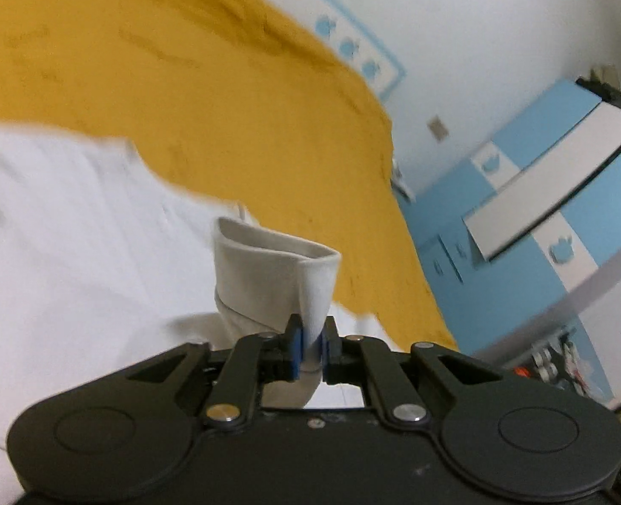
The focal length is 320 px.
<question>Find the distance between the surface at (168, 302) and the surface at (51, 182). Report lengths in cm.</question>
<answer>16.4cm.</answer>
<question>Find the distance between the surface at (494, 265) and the surface at (284, 44). Report lengths in cm.</question>
<answer>152.4cm.</answer>
<question>Find the distance between the surface at (57, 314) and the surface at (550, 322). Report lengths in cm.</question>
<answer>204.8cm.</answer>
<question>Which sits closer to the camera, the surface at (168, 302) or the surface at (216, 61), in this frame?</question>
<answer>The surface at (168, 302).</answer>
<question>The surface at (494, 265) nearer to the lens than the surface at (51, 182)? Write 1 for yes and 0 for no.</question>
<answer>0</answer>
<question>Between the surface at (550, 322) and the surface at (284, 44), which is further from where the shot was taken?</question>
<answer>The surface at (550, 322).</answer>
